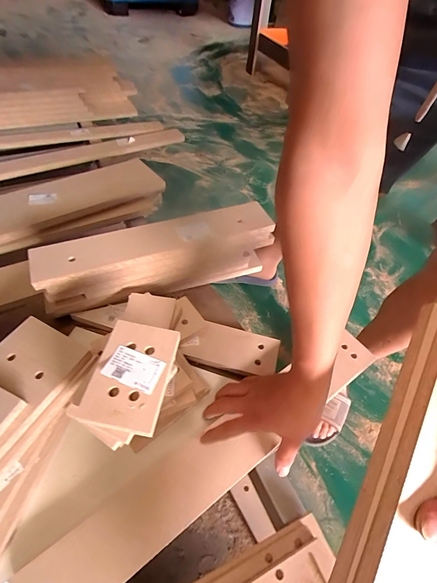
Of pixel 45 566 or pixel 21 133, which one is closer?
pixel 45 566

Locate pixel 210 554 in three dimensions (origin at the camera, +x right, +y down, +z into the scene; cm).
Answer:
(-1.6, 52.6, 61.9)

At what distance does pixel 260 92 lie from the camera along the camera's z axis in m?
2.042

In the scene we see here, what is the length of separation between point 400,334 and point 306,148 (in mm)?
511

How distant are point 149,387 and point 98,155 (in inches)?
35.00

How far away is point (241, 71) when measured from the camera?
2.248m

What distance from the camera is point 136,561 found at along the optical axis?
36.1 centimetres

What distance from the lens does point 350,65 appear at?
8.35 inches

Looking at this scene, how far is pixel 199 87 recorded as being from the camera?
2096mm

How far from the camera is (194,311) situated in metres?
0.571

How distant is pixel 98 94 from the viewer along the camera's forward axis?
1.122 metres

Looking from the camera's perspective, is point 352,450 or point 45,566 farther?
point 352,450

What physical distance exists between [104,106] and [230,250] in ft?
2.988

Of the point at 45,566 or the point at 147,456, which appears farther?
the point at 147,456

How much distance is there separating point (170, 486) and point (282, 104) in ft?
6.981

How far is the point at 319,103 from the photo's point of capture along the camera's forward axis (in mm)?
233

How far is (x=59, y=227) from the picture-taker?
0.709 metres

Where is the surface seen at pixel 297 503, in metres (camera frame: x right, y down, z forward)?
(0.114, 0.305, 0.445)

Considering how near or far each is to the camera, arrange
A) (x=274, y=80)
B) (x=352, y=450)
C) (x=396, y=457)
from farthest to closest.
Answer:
(x=274, y=80) → (x=352, y=450) → (x=396, y=457)

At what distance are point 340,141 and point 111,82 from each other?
1.252 metres

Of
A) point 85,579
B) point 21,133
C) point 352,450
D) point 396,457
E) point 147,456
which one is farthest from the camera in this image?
point 21,133

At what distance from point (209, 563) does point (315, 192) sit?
71.6 centimetres

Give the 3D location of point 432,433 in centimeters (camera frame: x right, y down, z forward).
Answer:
(19.8, 13.1, 28.6)
